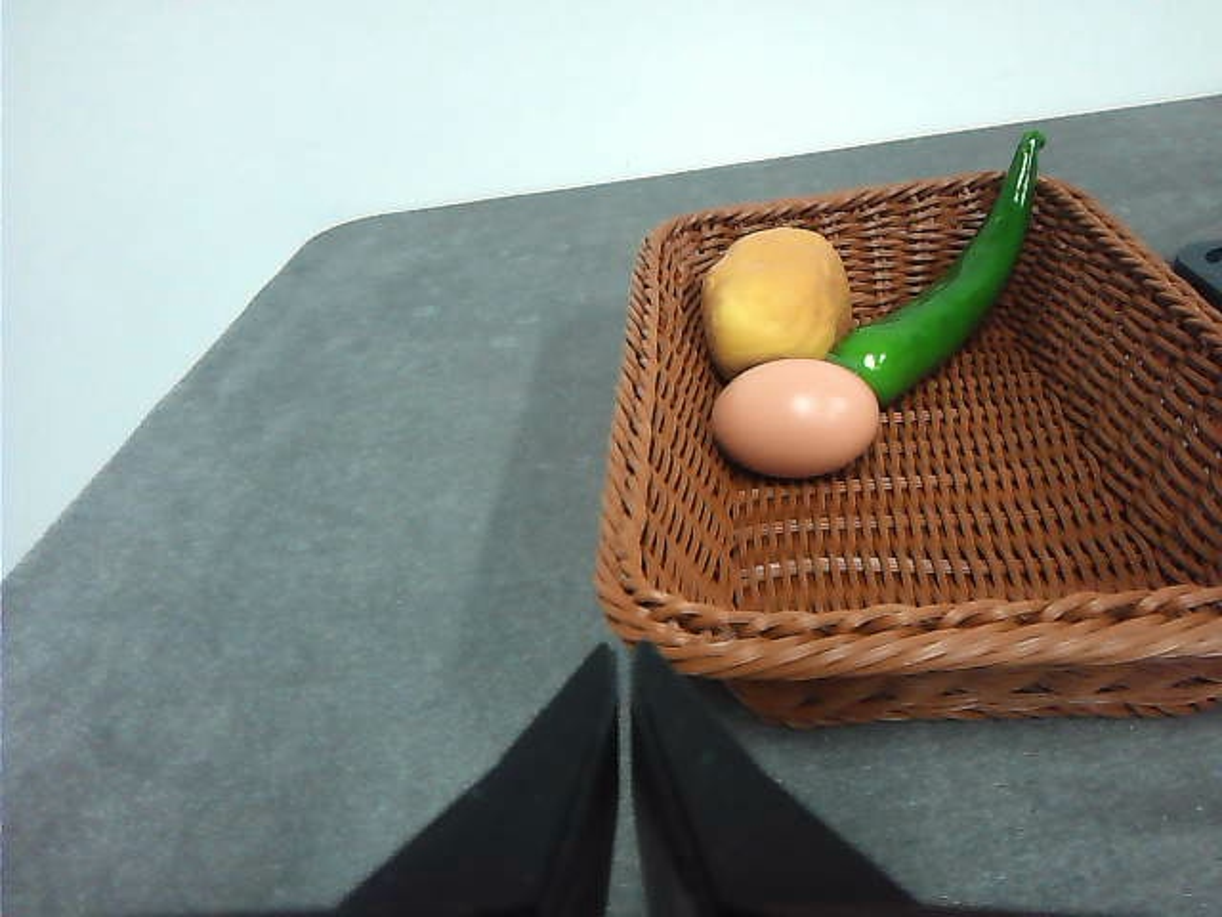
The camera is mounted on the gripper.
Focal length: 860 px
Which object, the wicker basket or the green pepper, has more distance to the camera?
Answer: the green pepper
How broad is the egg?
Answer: approx. 5.9 cm
